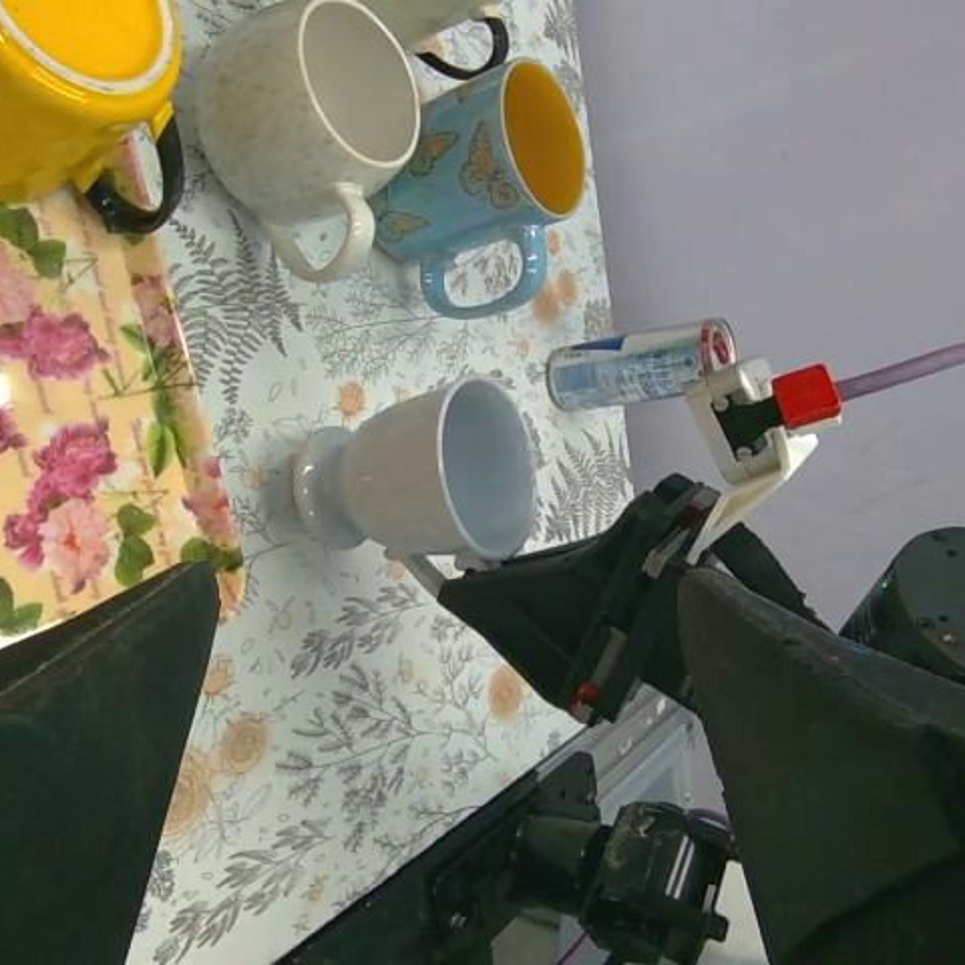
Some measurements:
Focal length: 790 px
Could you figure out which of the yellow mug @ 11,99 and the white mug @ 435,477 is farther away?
white mug
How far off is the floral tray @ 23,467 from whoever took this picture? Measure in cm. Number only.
31.3
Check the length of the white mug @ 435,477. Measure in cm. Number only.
12.5
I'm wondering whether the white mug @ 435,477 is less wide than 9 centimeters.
Yes
